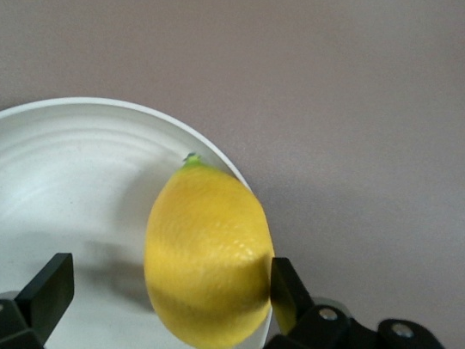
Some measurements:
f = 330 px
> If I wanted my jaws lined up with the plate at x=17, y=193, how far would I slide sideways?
0.075 m left or so.
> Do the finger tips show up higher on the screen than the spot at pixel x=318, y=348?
Yes.
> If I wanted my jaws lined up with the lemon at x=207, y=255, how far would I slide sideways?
0.016 m right or so.
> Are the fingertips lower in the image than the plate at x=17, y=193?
Yes.
